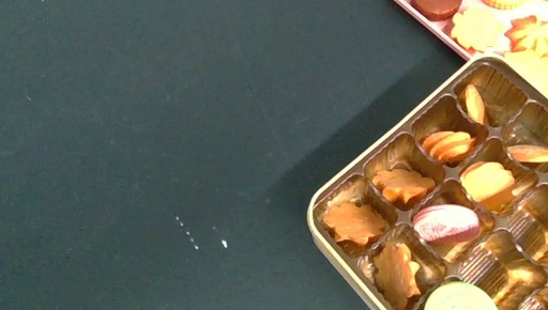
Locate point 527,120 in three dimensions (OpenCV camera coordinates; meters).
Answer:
(0.180, -0.024, 0.309)

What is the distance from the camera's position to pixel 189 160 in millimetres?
375

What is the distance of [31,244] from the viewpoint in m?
0.37

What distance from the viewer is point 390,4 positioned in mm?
395

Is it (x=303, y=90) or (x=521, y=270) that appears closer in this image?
(x=521, y=270)

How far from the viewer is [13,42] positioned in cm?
43.6

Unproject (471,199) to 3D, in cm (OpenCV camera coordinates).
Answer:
(12.6, 2.9, 28.6)

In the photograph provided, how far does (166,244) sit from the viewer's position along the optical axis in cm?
35.8

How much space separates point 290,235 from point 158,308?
0.10 meters

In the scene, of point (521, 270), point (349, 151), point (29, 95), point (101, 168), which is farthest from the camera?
point (29, 95)

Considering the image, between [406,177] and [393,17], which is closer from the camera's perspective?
[406,177]

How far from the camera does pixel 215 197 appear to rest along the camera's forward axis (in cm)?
36.3

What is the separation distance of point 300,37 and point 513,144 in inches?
7.64

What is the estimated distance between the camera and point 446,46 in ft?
1.23

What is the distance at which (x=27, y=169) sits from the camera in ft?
1.29

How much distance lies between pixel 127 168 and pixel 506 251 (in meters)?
0.28

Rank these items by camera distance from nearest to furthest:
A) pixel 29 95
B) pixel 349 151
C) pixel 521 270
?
1. pixel 521 270
2. pixel 349 151
3. pixel 29 95

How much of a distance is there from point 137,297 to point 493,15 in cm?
35.4

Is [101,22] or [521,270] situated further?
[101,22]

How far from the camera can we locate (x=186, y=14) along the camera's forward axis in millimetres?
420

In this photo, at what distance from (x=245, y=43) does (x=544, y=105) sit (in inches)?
9.56

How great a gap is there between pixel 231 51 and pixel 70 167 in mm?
156

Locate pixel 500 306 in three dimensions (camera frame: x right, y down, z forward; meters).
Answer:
(0.141, 0.095, 0.281)
